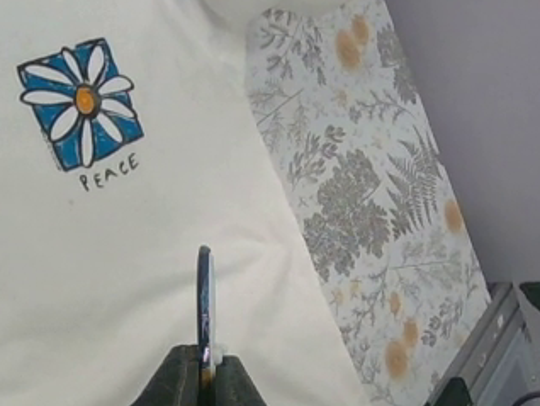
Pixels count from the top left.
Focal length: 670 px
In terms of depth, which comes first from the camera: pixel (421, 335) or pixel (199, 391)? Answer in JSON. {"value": "pixel (199, 391)"}
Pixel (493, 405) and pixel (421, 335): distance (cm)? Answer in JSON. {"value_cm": 17.6}
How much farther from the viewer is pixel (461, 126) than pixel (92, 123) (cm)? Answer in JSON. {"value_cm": 38.8}
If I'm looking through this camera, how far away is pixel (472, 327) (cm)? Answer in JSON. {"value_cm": 77.7}
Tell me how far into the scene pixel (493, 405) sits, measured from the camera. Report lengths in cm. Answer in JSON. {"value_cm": 78.4}
